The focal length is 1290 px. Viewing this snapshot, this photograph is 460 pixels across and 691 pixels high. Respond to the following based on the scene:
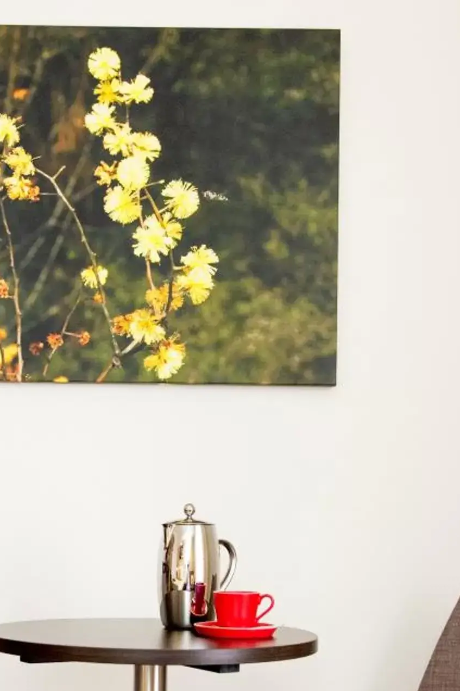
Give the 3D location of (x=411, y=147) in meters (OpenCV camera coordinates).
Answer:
(0.43, -0.47, 3.19)

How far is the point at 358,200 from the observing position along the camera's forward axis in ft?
10.4

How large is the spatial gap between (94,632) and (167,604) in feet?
0.65

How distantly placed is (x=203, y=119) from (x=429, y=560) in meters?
1.18

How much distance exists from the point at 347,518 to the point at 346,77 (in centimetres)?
105

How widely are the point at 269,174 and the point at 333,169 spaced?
0.15m

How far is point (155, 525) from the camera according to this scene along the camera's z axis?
9.98 feet

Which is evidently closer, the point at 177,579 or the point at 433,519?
the point at 177,579

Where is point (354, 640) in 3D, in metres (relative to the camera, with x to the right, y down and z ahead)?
(0.30, 0.70, 3.03)

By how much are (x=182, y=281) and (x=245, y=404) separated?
0.33 meters

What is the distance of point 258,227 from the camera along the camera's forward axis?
3111mm

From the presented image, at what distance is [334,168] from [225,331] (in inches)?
18.4

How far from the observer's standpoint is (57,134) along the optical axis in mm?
3129

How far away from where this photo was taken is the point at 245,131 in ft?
10.3

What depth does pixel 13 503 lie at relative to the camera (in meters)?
3.03

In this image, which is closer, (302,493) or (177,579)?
(177,579)

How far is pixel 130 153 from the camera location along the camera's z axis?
312cm

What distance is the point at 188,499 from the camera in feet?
9.99

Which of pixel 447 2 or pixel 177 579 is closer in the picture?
pixel 177 579

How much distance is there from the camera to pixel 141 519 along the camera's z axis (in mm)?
3037

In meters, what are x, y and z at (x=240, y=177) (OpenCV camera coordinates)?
(0.02, -0.39, 3.13)
